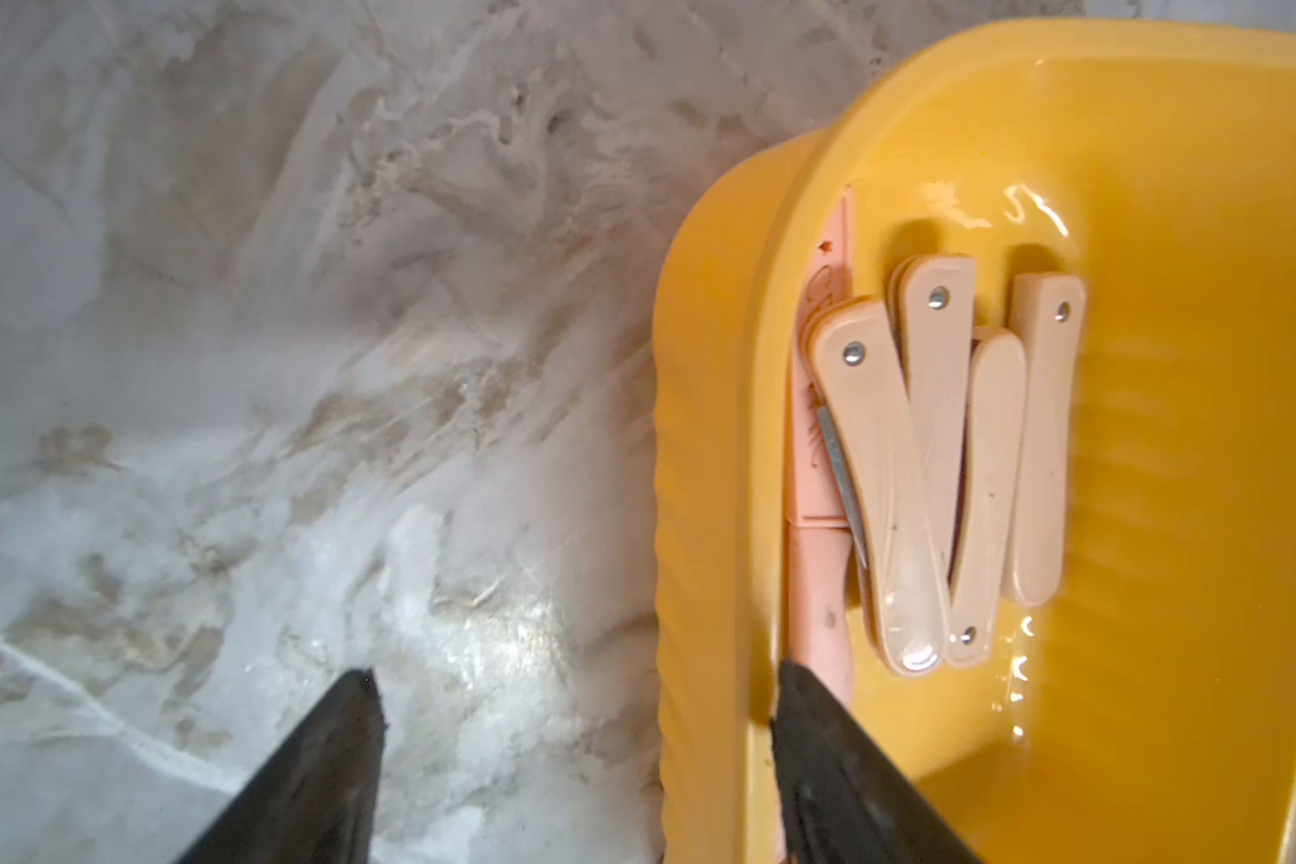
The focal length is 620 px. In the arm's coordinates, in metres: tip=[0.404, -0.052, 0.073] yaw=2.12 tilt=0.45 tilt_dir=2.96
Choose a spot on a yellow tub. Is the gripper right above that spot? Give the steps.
Yellow tub: pixel (1159, 157)
Spot straight below the gripper: (504, 536)
Offset right in the image ≈ 0.153 m
Offset up in the image ≈ 0.086 m
Image right, in the arm's axes = (cos(yaw), sin(yaw)) = (cos(2.12), sin(2.12)) = (-0.522, 0.853)
Image up, in the arm's axes = (-sin(yaw), cos(yaw)) = (-0.853, -0.522)
Move = offset right · image right + offset up · image up = 0.153 · (-0.522, 0.853) + 0.086 · (-0.853, -0.522) = (-0.153, 0.086) m
New position = tip + move = (0.404, -0.052) + (-0.153, 0.086) = (0.251, 0.034) m
Length of the move = √((-0.153)² + 0.086²) = 0.176 m
Lined up (within 0.02 m)? 0.176 ≥ 0.02, so no
